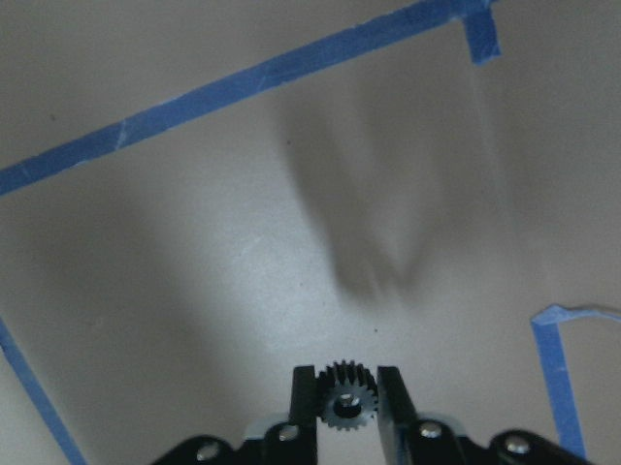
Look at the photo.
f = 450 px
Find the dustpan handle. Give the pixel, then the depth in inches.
Dustpan handle not visible
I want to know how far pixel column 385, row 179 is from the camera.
About 6.9in
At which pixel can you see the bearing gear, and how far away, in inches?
column 346, row 402, 5.9in
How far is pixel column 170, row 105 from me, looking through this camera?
About 6.9in
